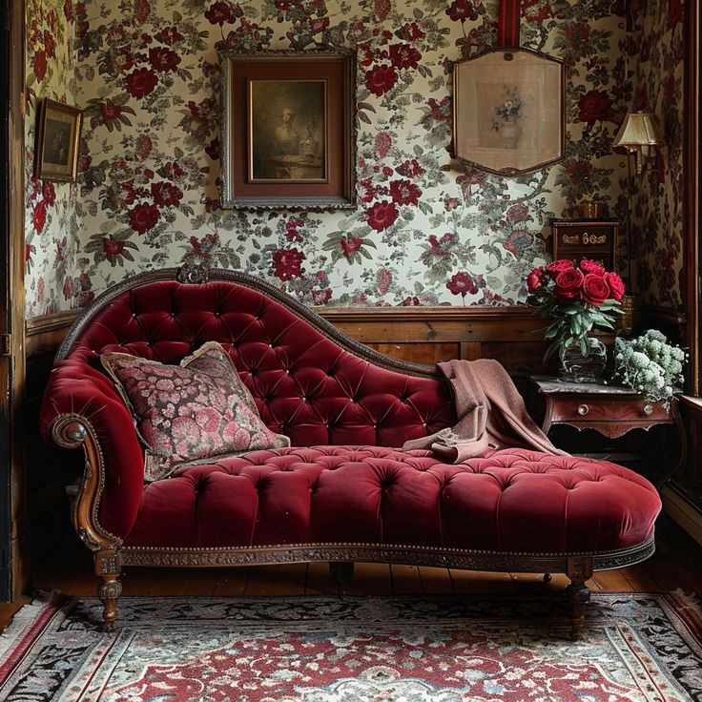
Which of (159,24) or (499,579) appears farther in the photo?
(159,24)

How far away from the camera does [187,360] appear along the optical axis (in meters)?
3.55

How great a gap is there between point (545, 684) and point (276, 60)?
2800 millimetres

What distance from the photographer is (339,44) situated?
4.02 m

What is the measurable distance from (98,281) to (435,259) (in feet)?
5.02

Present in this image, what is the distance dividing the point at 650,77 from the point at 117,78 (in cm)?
233

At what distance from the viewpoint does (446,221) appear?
4.09 m

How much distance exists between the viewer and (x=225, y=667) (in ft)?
8.69

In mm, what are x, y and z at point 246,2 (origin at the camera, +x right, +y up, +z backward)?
(-463, 1547, -4012)

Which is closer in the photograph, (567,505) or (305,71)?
(567,505)

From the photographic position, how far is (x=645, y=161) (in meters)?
3.91

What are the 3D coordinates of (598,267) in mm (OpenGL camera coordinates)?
(1013, 342, -3701)

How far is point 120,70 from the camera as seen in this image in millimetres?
4031

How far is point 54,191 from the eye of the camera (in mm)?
3754

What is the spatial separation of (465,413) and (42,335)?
171 cm

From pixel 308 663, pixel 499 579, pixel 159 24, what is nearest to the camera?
pixel 308 663

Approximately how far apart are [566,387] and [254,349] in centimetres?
128

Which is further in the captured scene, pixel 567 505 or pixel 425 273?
pixel 425 273

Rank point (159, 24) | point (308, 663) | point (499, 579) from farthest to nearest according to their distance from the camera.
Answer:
point (159, 24)
point (499, 579)
point (308, 663)

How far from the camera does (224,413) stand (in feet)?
11.0

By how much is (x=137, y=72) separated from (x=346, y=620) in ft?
8.38

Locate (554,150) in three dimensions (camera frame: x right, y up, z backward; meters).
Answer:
(0.91, 0.90, -4.05)

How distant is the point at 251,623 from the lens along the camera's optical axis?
2.97 m
